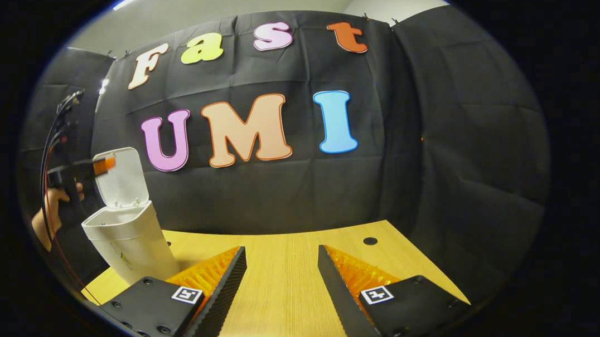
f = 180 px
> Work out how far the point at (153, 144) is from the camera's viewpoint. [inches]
That's 26.0 inches.
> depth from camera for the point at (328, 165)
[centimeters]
Somewhere near 74.4 centimeters.
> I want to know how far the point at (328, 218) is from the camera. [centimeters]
Close to 78.0 centimeters.
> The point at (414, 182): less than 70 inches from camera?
yes
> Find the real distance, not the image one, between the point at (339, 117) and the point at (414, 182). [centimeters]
Approximately 50.7 centimeters.
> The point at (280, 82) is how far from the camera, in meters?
The camera is 0.688 meters from the point at (280, 82).
